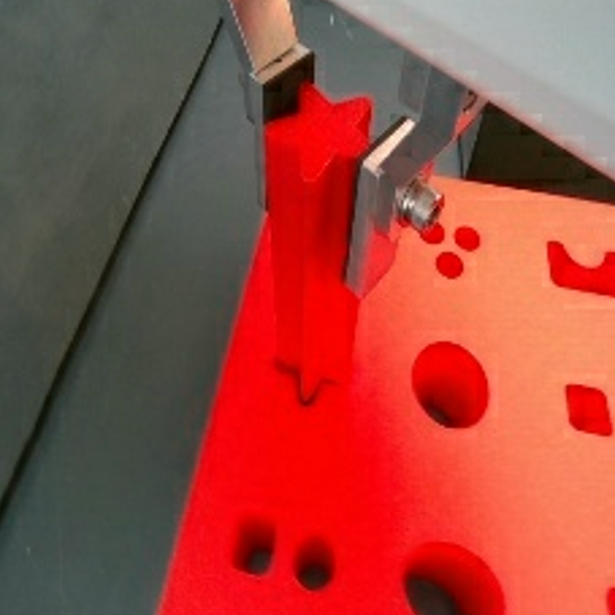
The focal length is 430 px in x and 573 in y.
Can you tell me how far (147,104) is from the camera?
1.169 ft

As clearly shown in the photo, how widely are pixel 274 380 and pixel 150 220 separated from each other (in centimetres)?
18.0

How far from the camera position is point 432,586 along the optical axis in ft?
0.631

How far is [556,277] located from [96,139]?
31.4 centimetres

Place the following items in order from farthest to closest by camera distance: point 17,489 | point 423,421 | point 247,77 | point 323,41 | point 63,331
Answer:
point 323,41 → point 63,331 → point 17,489 → point 423,421 → point 247,77

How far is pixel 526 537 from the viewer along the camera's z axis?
170mm

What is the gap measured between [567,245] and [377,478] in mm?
156

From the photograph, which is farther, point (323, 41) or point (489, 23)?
point (323, 41)

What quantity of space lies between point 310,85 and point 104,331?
0.210 m

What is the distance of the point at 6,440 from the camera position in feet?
0.744

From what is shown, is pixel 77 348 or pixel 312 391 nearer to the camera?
pixel 312 391

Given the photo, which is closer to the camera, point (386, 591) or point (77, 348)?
point (386, 591)

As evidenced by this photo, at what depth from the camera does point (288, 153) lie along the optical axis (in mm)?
120

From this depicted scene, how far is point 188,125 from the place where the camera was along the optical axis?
0.384 meters

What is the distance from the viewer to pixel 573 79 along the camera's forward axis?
65 millimetres

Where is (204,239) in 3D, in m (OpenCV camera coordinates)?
(-0.077, -0.038, 0.316)

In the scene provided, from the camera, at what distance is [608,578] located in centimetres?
16.4

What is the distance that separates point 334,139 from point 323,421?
4.10 inches

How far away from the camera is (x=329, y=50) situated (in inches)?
16.94

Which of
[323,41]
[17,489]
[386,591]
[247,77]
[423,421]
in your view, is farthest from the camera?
[323,41]

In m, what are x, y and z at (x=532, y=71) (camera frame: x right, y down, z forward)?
(0.036, -0.028, 0.068)

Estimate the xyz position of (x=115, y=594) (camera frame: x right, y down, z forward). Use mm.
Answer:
(-95, 107, 205)

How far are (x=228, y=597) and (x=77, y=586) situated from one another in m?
0.099
